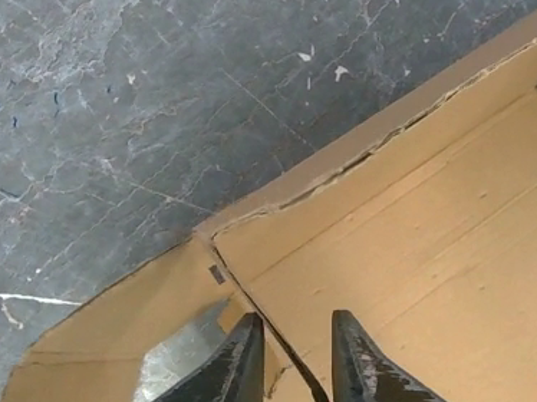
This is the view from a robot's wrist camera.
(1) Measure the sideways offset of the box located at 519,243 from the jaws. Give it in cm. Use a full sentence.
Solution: Taken left-right from the claw, the box located at 519,243 is located 15.4 cm to the right.
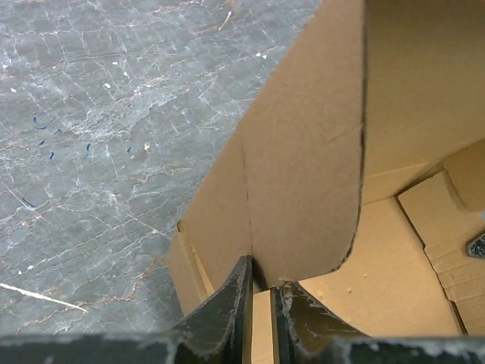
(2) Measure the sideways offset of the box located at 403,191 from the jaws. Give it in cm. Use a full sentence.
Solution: Taken left-right from the claw, the box located at 403,191 is located 14.5 cm to the right.
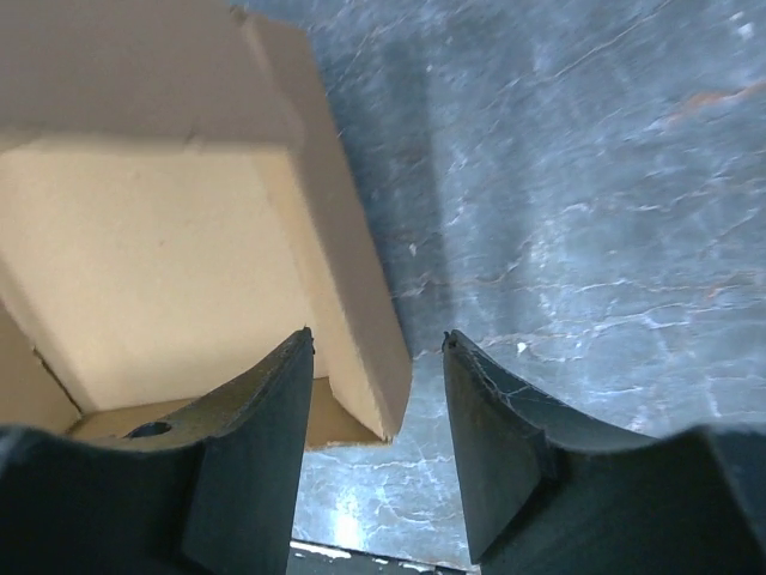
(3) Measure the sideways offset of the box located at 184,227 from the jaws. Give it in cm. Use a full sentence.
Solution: Taken left-right from the claw, the box located at 184,227 is located 10.9 cm to the left.
